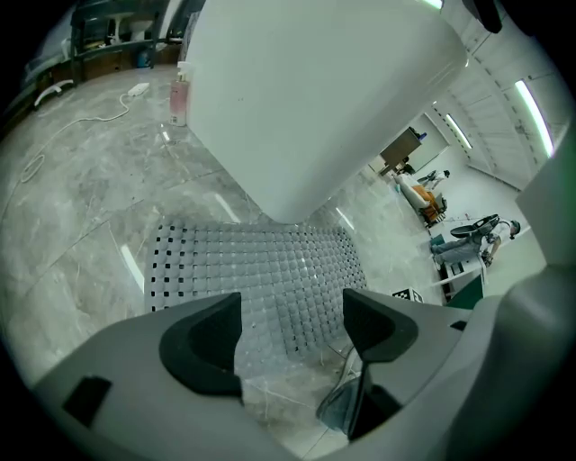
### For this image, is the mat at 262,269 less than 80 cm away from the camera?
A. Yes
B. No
A

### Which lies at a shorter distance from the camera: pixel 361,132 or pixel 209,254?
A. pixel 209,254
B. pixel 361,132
B

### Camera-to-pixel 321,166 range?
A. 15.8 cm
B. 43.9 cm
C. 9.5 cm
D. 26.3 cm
D

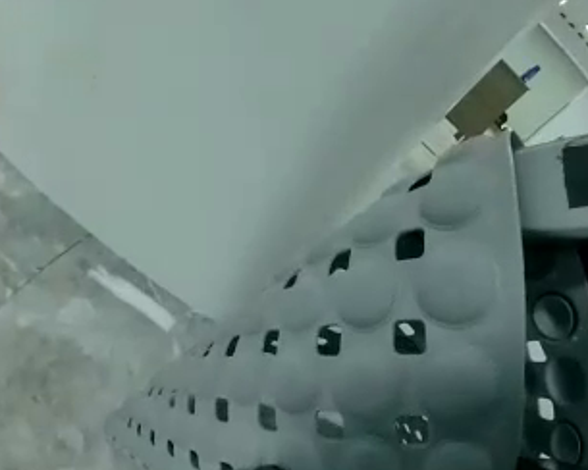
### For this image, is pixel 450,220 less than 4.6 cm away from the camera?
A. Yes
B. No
B

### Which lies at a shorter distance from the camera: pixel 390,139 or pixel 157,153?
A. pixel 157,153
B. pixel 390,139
B

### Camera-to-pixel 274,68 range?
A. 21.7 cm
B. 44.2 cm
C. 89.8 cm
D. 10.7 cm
A

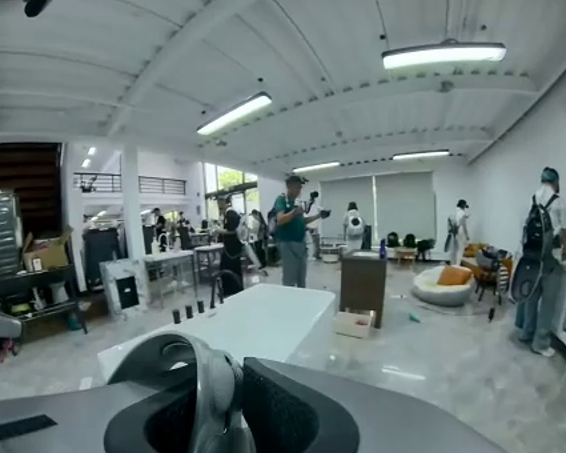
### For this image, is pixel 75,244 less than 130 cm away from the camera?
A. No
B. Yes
A

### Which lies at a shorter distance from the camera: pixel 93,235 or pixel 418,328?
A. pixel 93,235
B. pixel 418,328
B

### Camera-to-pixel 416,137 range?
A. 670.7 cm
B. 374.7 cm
B

